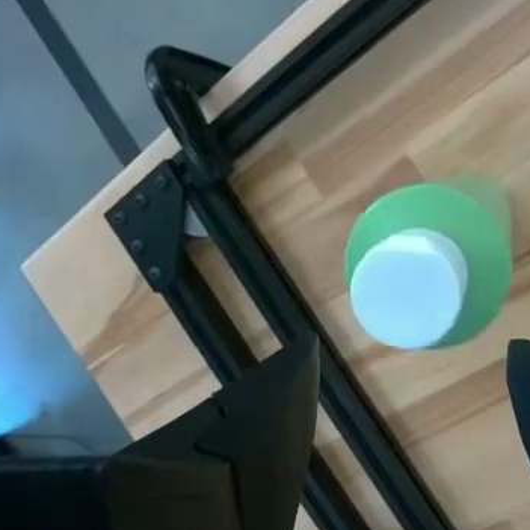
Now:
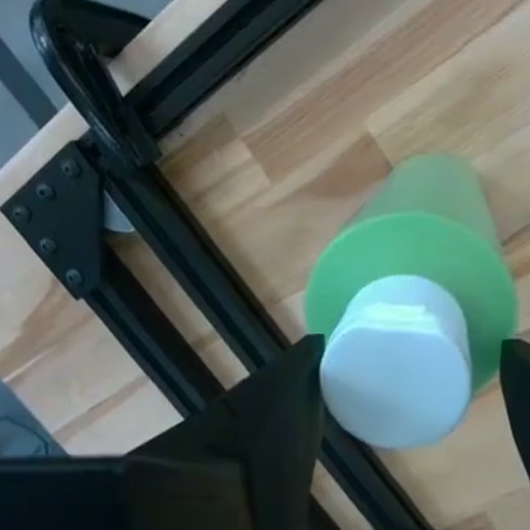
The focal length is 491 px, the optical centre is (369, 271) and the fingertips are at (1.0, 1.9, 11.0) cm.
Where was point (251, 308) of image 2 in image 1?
[301, 309]
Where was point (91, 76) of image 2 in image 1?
[185, 108]
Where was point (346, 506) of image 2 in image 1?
[378, 506]
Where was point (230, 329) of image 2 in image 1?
[281, 324]
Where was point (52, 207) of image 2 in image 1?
[144, 214]
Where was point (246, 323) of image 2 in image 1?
[296, 321]
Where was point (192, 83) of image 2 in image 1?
[262, 114]
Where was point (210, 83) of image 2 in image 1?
[276, 115]
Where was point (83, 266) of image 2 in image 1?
[164, 264]
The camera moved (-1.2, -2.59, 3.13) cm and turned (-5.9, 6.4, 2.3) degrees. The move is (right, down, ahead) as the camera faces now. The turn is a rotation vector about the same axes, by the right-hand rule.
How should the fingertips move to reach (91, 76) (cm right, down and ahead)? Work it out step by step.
Same point in image 1: (185, 108)
Lens distortion: small
Without the rotation = (185, 108) rotated by (5.9, -6.4, -2.3) degrees = (102, 49)
Shift in y = 49 - 76 = -27 px
Pixels from centre = 49 - 271 = -222 px
Depth = (focal length * move down - pixels from centre * move ahead) / shift = (491 * (-2.59) - (-222) * 3.13) / (-27) = (-1271.69 - (-694.86)) / (-27) = -576.83 / (-27) = 21.4 cm
Right of the camera: about -12.3 cm
Down from the camera: about -8.6 cm
From the fingertips = (right, down, depth) - fingertips = (-12.3, -8.6, 21.4) - (1.0, 1.9, 11.0) = (-13.3, -10.5, 10.4) cm
Between the fingers? no
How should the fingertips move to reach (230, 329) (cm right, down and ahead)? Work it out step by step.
Same point in image 1: (281, 324)
Lens distortion: small
Without the rotation = (281, 324) rotated by (5.9, -6.4, -2.3) degrees = (225, 279)
Shift in y = 279 - 329 = -50 px
Pixels from centre = 279 - 271 = 8 px
Depth = (focal length * move down - pixels from centre * move ahead) / shift = (491 * (-2.59) - 8 * 3.13) / (-50) = (-1271.69 - 25.04) / (-50) = -1296.73 / (-50) = 25.9 cm
Right of the camera = (x - centre x) * depth / focal length = (230 - 369) * 25.9 / 491 = -7.3 cm
Down from the camera = (y - centre y) * depth / focal length = (329 - 271) * 25.9 / 491 = 3.1 cm
From the fingertips = (right, down, depth) - fingertips = (-7.3, 3.1, 25.9) - (1.0, 1.9, 11.0) = (-8.3, 1.2, 14.9) cm
Between the fingers? no
